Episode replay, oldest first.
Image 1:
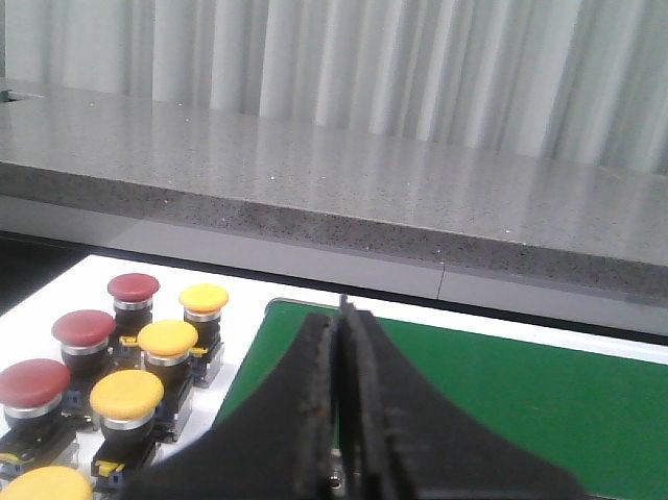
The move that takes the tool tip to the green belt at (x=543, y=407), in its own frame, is 13.7 centimeters to the right, 15.3 centimeters down and 17.3 centimeters forward.
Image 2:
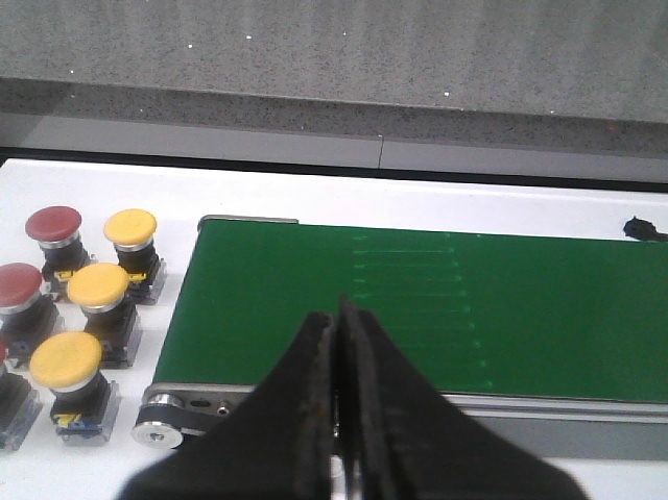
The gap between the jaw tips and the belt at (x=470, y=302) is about 26.9 centimeters.
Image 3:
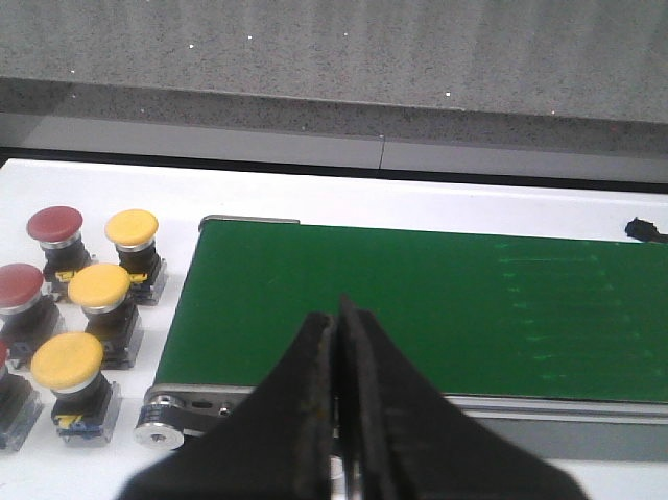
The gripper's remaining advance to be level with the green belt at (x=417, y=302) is 22.4 centimeters.
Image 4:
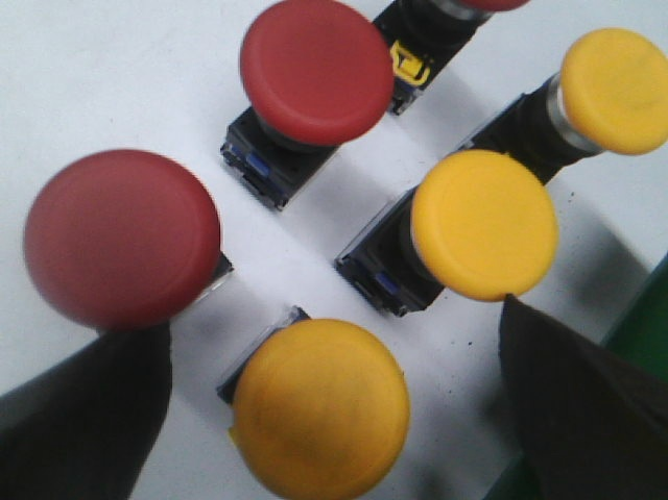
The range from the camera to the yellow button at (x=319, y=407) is 10.9 centimeters.
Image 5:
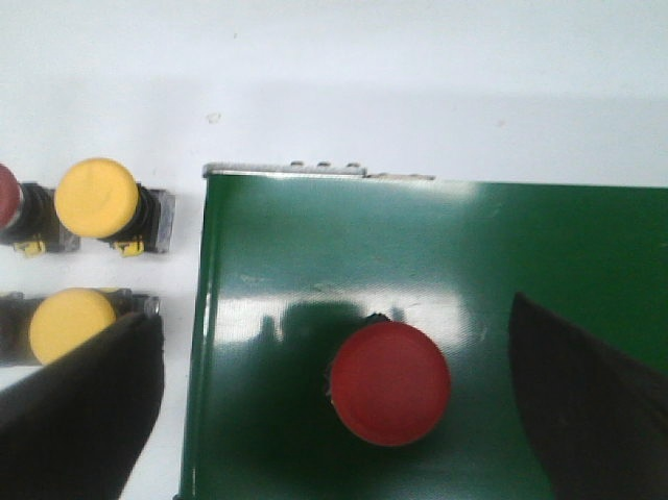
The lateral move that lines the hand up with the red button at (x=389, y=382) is 1.6 centimeters to the right.
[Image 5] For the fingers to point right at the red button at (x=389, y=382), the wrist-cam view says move down.
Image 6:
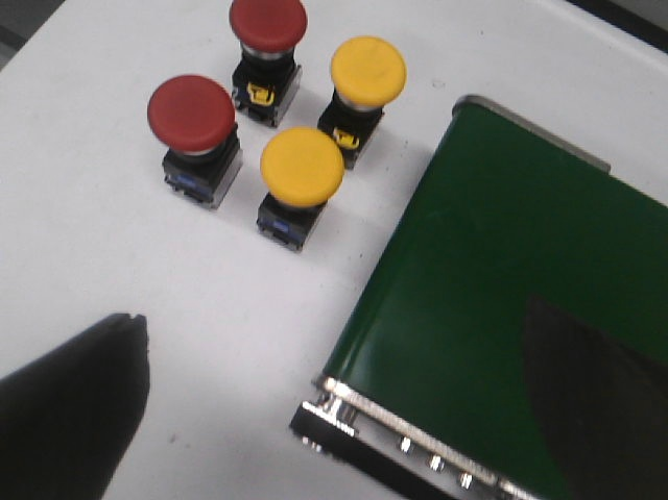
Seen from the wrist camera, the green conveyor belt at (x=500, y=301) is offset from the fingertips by 7.6 centimeters to the right.
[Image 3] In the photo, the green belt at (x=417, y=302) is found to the right of the gripper.
